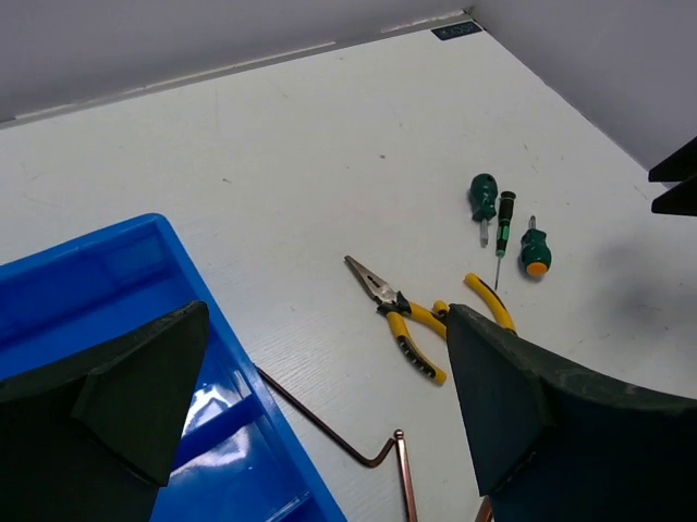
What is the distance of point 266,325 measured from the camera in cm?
41.5

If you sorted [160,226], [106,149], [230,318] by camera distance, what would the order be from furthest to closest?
1. [106,149]
2. [230,318]
3. [160,226]

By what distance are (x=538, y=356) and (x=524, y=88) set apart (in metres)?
0.745

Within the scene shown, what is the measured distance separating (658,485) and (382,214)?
46.8 cm

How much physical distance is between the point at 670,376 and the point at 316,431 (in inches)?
16.07

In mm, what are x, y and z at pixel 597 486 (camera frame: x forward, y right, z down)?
(64, 39, 34)

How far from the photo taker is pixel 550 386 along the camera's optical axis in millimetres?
76

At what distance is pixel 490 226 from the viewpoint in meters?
0.539

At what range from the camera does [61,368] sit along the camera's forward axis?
0.292 ft

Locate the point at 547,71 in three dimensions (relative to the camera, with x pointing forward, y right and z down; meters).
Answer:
(0.782, 0.382, -0.359)

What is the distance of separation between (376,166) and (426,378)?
0.903 ft

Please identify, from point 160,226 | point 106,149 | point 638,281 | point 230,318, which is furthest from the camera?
point 638,281

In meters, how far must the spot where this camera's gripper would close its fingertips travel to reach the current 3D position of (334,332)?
0.281

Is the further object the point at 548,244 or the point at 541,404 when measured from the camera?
the point at 548,244

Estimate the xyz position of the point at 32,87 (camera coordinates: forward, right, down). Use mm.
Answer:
(482, -352, -203)

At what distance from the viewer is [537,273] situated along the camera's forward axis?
494 millimetres

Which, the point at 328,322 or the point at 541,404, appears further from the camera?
the point at 328,322

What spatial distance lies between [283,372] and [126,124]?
0.351 metres

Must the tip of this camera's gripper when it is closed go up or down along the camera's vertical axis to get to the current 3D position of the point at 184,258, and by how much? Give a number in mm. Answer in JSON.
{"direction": "up", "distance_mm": 22}

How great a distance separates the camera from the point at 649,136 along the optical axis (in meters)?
0.694

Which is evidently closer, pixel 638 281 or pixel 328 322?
pixel 328 322

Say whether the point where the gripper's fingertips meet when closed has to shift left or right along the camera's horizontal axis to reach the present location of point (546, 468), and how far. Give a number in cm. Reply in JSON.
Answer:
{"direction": "right", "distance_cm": 4.3}

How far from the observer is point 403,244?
19.60 inches

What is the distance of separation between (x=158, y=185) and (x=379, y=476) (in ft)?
1.227

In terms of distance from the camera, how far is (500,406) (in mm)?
98

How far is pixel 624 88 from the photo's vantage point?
69.5 cm

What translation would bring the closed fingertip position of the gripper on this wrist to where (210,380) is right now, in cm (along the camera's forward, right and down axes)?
(22.4, -10.8, 8.4)
